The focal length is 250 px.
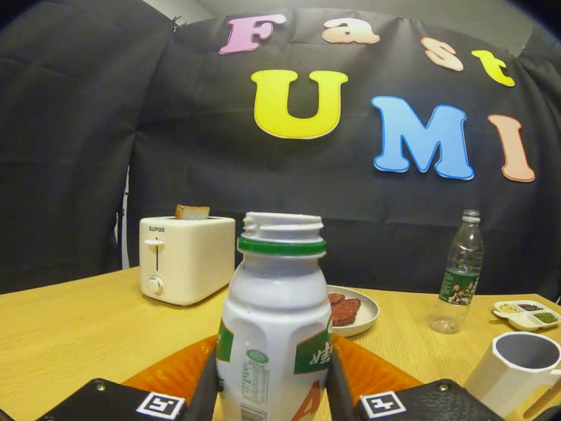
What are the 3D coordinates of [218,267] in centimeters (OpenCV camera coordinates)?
(-11.4, 11.6, 44.2)

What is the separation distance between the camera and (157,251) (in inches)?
13.75

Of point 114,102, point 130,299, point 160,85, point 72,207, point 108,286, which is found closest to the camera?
point 130,299

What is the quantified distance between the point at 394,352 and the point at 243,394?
0.778 feet

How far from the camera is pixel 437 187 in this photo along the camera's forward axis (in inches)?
26.39

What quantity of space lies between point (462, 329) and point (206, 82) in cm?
109.0

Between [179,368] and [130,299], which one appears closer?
[179,368]

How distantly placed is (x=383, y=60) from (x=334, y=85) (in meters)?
0.255

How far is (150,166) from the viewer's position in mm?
821

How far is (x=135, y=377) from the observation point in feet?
0.227

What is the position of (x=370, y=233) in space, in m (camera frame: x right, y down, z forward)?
(0.258, 0.072, 0.693)

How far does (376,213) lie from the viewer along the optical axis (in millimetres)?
695

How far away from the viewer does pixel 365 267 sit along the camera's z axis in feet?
2.252

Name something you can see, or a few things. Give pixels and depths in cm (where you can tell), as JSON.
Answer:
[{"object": "clear water bottle", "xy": [459, 272]}, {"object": "cream toaster", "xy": [185, 257], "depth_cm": 35.2}, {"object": "small divided dish", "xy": [526, 315]}, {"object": "white cup", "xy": [514, 374]}, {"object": "worktop", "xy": [30, 335]}, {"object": "plate", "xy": [365, 312], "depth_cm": 34.8}]

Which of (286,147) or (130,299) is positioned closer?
(130,299)

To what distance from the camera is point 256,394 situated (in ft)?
0.256

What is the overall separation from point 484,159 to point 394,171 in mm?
365

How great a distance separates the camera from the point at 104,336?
206mm
